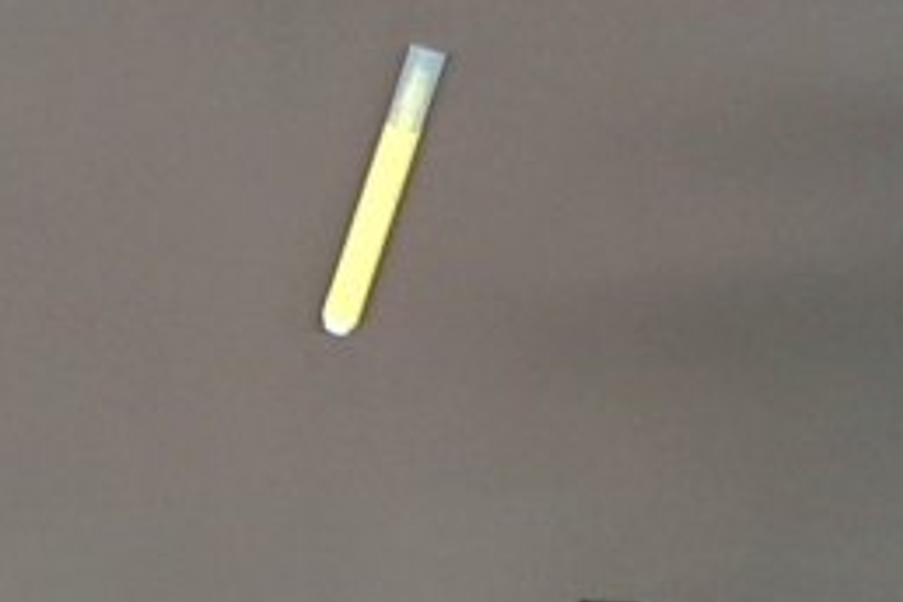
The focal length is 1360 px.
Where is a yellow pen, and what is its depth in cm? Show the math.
Pixel: (421, 71)
Edges: (334, 334), (428, 52)
Size in pixels = √((428 - 334)² + (334 - 52)²) = 297 px
True size ≈ 13.3 cm
Depth = focal length × true size / size in pixels = 1360 × 13.3 / 297 = 60.9 cm
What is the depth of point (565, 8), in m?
0.568
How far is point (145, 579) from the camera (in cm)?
64.1
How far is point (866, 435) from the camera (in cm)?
60.4
